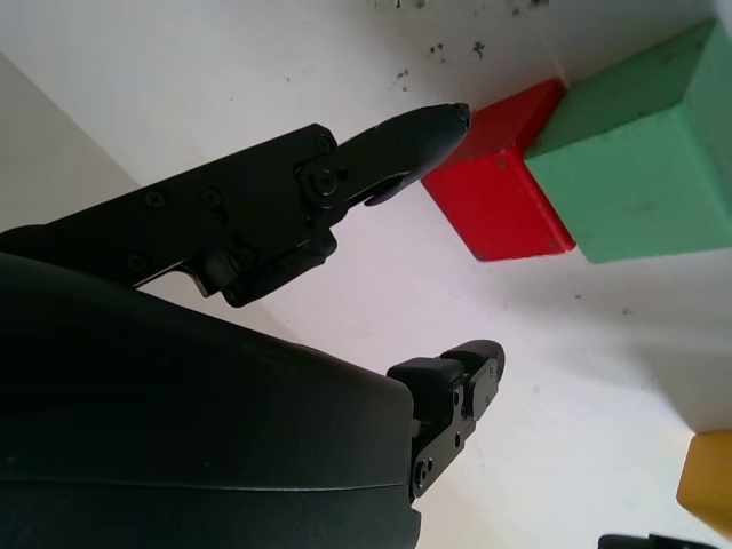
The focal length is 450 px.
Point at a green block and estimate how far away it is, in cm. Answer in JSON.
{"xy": [631, 157], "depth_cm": 12.2}
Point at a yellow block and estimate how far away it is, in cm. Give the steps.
Position in the image: (705, 486)
Edge pixels: (704, 434), (704, 520)
Span in pixels = 520 - 434 = 86 px
Actual span ≈ 4.8 cm
Depth = focal length × actual span / span in pixels = 450 × 4.8 / 86 = 25.1 cm
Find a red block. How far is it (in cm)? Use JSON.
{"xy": [484, 188], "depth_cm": 16.6}
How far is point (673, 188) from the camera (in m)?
0.122
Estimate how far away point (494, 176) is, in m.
0.159
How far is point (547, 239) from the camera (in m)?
0.166
